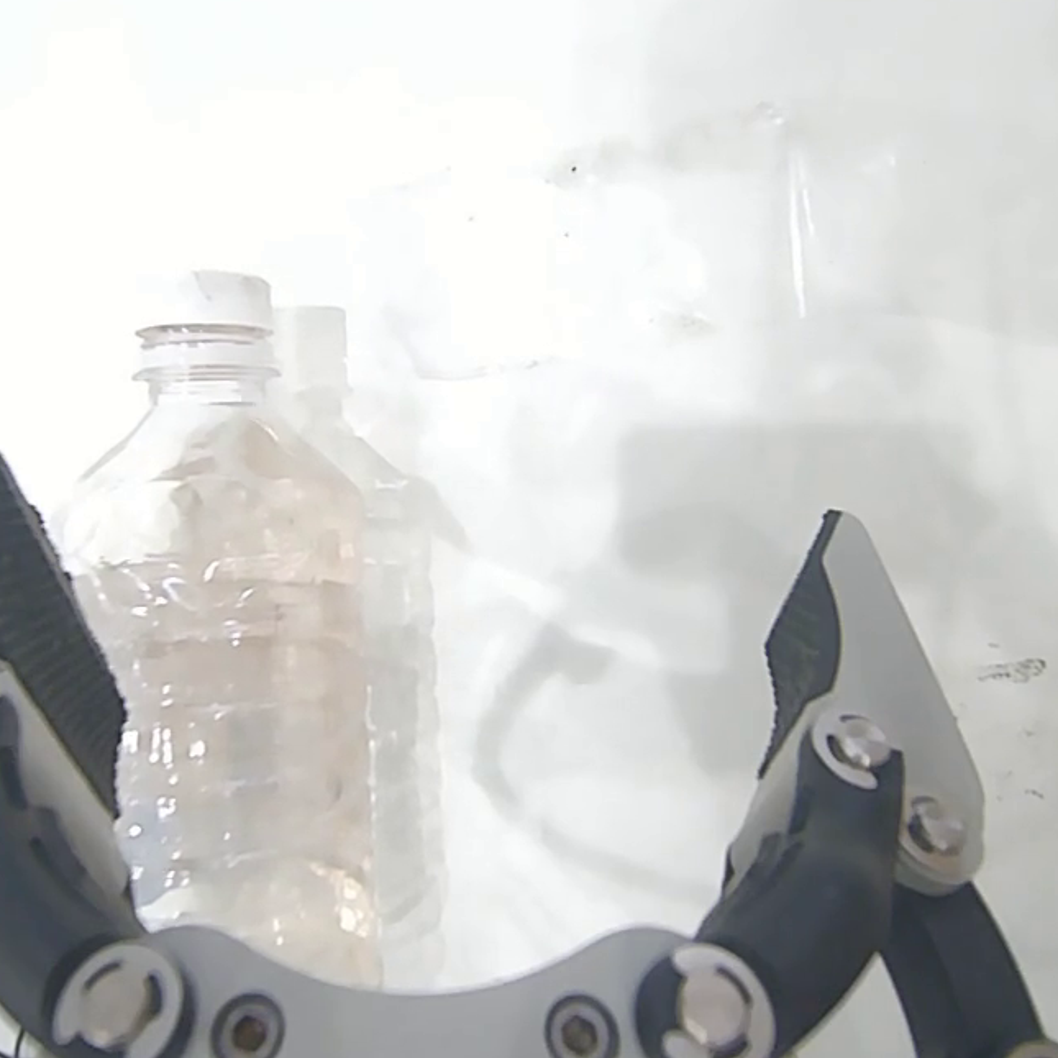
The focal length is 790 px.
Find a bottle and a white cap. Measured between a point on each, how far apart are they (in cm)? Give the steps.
Bottle: pixel (315, 332), depth ≈ 19.9 cm
White cap: pixel (207, 296), depth ≈ 16.4 cm
Difference in the image plane ≈ 1.8 cm
Depth difference = 19.9 − 16.4 = 3.5 cm
Straight-line distance = √(difference in the image plane² + depth difference²) = √(1.8² + 3.5²) = 3.9 cm
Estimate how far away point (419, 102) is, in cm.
18.6
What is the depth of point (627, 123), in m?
0.174
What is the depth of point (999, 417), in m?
0.159
